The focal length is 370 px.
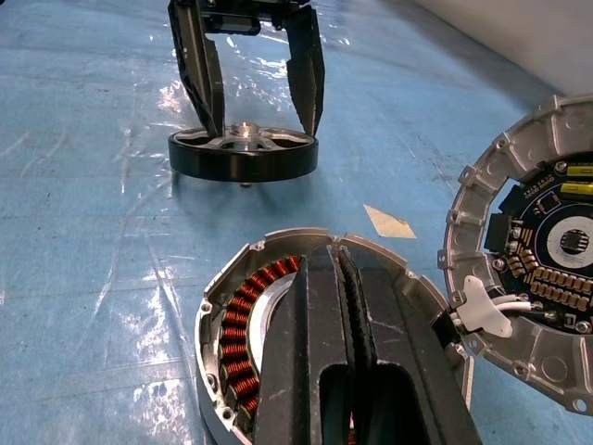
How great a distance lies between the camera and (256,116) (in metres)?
0.295

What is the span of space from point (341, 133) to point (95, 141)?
18.2 cm

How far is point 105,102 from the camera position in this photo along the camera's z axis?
0.855 ft

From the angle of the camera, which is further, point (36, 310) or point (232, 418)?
point (36, 310)

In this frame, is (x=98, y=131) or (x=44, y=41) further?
(x=44, y=41)

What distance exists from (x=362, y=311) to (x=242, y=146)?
0.140 m

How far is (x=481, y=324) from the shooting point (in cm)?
12.3

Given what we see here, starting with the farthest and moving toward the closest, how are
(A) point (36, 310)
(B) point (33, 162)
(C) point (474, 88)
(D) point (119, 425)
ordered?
(C) point (474, 88)
(B) point (33, 162)
(A) point (36, 310)
(D) point (119, 425)

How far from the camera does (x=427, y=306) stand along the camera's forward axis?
0.477 feet

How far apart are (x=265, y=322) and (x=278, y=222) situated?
0.323 feet

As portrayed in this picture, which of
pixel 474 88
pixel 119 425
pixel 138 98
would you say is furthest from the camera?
pixel 474 88

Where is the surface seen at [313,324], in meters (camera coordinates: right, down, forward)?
(0.004, 0.018, 0.066)

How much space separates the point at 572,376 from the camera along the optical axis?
9.8 centimetres

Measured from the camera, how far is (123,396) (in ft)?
0.423

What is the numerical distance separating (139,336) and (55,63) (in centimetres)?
25.6

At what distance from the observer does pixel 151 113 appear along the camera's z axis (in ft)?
0.858

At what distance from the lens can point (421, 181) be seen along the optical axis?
0.275m

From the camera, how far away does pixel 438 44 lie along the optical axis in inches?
23.41

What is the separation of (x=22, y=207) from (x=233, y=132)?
0.369 ft

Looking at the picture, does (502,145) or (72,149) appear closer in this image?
(502,145)

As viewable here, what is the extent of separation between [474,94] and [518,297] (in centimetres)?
40.5

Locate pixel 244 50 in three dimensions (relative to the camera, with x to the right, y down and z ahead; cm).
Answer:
(-5.3, -18.9, 39.2)

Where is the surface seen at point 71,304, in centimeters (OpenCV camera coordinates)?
(-9.1, 3.3, 14.9)
